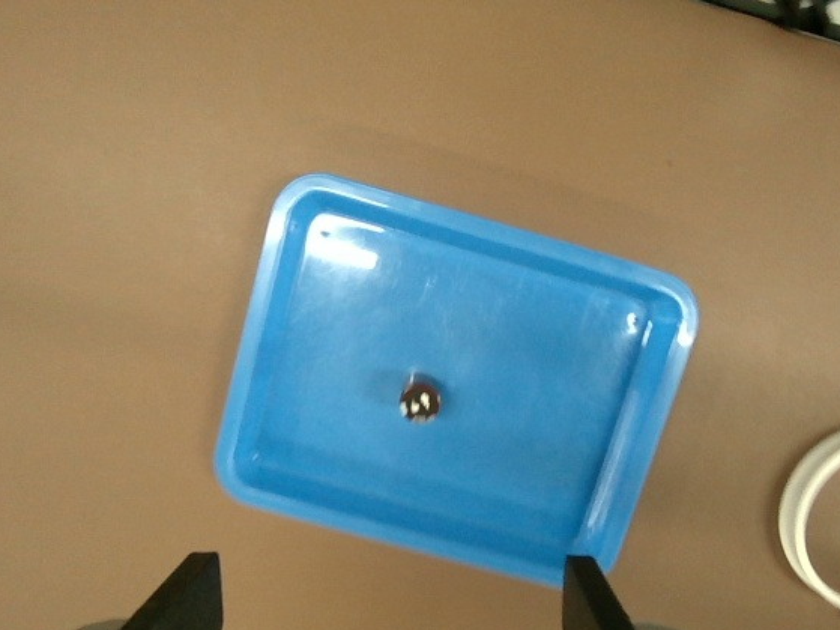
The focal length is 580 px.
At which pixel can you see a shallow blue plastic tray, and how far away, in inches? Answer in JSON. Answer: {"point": [628, 451], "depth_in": 18.6}
